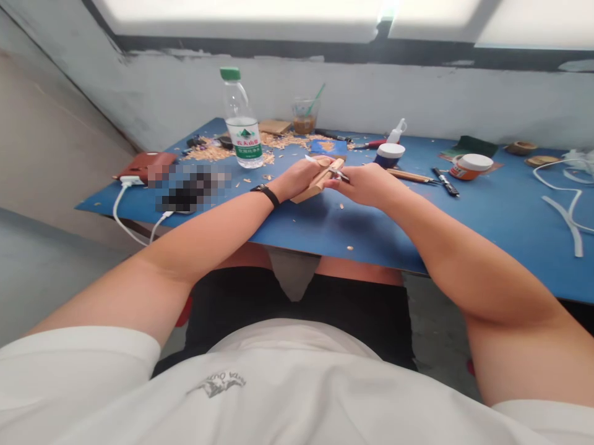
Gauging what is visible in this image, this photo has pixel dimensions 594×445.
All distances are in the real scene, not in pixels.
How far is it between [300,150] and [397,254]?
0.45 metres

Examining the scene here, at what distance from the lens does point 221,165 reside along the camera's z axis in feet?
1.69

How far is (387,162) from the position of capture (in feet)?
1.59

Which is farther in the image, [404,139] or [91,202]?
[404,139]

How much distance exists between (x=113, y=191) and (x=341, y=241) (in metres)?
0.51

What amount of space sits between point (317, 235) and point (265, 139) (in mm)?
476

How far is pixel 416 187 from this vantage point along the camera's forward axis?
17.80 inches

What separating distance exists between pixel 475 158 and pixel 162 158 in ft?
2.48

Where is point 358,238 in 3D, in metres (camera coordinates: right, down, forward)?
(0.109, 0.038, 0.338)

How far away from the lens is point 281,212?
383 millimetres

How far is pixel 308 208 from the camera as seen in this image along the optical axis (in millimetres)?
388

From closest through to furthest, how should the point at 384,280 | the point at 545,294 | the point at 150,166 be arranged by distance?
the point at 545,294, the point at 384,280, the point at 150,166

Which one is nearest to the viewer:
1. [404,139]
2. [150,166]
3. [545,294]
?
[545,294]

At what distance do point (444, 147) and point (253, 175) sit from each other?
0.58 meters

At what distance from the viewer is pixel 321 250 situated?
32.4 centimetres

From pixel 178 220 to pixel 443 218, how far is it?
0.45 m

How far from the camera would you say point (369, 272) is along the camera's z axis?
0.39 m

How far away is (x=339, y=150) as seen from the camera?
1.741 ft

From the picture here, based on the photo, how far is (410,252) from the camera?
12.28 inches

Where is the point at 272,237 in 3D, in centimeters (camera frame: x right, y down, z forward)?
(-4.2, 3.5, 34.1)

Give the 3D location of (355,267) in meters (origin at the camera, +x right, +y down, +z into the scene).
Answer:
(0.125, 0.128, 0.402)

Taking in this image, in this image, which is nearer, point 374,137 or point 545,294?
point 545,294
